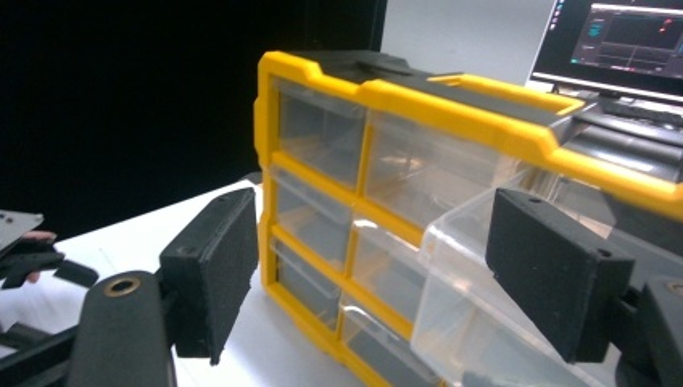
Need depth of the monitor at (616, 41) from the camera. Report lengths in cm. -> 130.0 cm.
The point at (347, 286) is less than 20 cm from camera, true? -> No.
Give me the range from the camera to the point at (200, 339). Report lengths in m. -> 0.072 m.
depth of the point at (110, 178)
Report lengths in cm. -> 120.0 cm.
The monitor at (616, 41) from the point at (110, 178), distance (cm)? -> 189.9 cm.
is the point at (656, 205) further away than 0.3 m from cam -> No.
